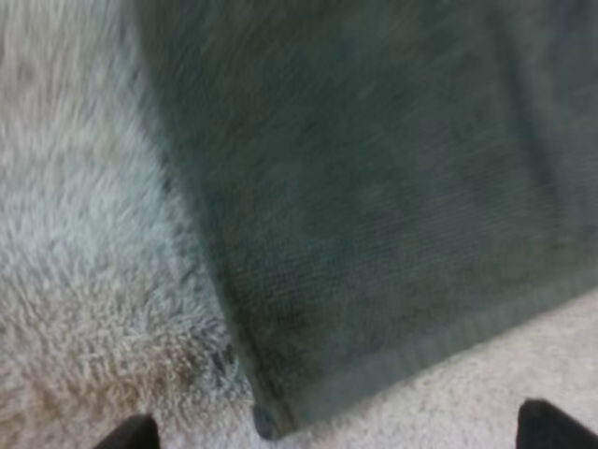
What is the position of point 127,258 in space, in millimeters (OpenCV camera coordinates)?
(-43, 6, 135)

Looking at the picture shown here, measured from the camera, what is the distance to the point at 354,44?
0.536ft

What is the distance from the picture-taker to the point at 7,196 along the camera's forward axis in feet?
0.385

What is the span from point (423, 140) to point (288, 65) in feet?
0.169

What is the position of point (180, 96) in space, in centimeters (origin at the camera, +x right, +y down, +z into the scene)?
(-3.2, -3.3, 13.9)

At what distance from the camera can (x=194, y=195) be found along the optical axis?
0.143 metres

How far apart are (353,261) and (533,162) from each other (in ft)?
0.266

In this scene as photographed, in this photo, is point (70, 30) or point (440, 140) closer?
point (70, 30)

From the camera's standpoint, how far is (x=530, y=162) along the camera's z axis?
8.01 inches

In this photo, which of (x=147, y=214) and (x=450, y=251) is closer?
(x=147, y=214)

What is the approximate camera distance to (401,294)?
0.183 metres

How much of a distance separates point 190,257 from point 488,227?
0.107 metres

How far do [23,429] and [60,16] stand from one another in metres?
0.090

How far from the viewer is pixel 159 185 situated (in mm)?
137

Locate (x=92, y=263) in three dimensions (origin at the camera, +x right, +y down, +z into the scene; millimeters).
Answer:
(-50, 7, 131)

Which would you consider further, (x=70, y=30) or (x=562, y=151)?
(x=562, y=151)

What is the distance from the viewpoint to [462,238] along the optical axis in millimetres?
192

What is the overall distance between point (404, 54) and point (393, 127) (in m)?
0.022

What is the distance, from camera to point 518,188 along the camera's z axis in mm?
203

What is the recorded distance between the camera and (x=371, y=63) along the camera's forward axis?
0.548 feet

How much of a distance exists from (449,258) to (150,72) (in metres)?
0.111
